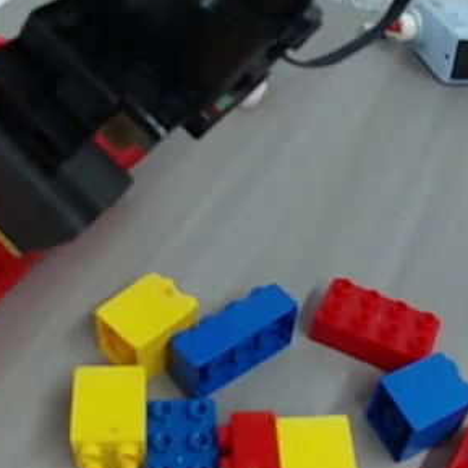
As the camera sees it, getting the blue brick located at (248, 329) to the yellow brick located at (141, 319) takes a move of 5.1 cm left, 0.4 cm up and 0.6 cm forward.
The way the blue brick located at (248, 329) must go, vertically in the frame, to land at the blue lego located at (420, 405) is down.
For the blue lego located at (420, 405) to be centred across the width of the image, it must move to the left.
